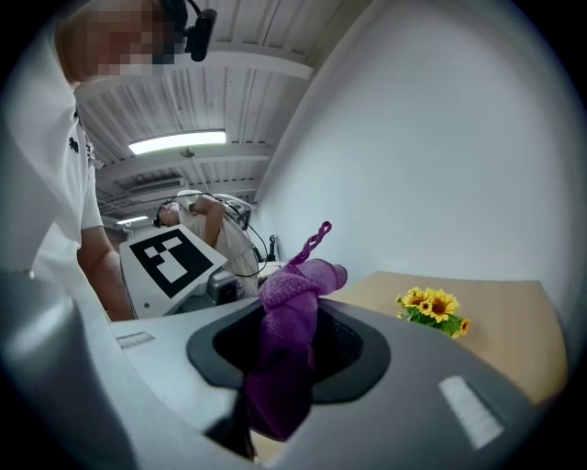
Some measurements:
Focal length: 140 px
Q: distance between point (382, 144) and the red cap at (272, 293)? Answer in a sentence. I can't answer that: there isn't a red cap in the photo.
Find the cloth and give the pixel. (292, 312)
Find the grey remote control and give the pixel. I can't tell, because I don't see any grey remote control.
